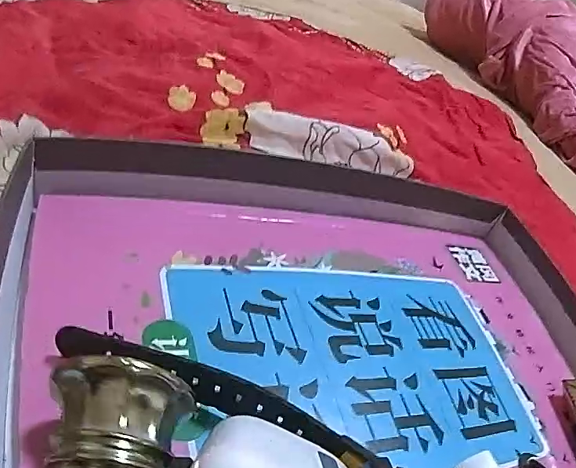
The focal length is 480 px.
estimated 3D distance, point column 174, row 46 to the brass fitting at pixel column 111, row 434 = 36.7 cm
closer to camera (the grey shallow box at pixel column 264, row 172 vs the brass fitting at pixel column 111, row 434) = The brass fitting
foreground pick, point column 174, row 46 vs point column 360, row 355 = Point column 360, row 355
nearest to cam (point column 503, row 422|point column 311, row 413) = Point column 311, row 413
